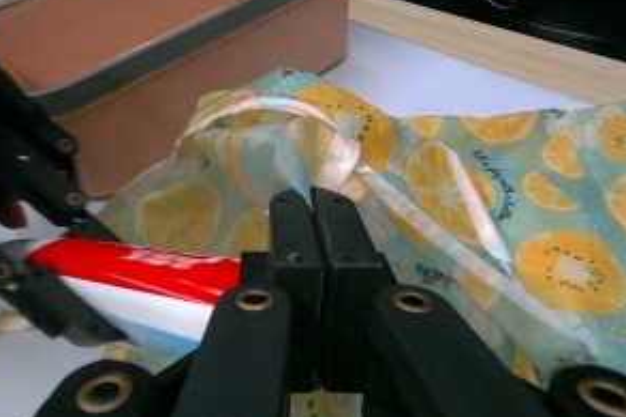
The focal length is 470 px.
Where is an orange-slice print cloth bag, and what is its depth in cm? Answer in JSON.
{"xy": [535, 210], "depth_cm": 24.8}
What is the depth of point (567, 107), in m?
0.31
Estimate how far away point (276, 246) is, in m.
0.08
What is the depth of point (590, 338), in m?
0.20
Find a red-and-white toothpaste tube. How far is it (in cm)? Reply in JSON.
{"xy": [154, 289], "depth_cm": 14.1}
